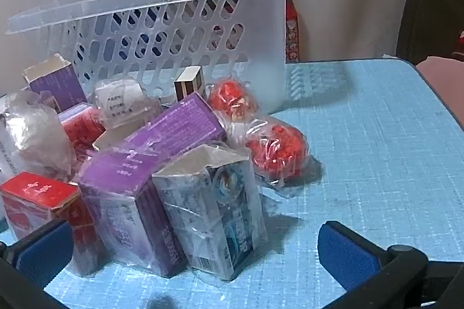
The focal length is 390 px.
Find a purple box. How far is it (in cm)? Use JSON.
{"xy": [122, 198], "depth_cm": 16.9}
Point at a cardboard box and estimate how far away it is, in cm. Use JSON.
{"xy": [56, 77], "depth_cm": 29.2}
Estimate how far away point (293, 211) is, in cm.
22.5
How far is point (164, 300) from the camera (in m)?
0.181
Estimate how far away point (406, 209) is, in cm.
20.4
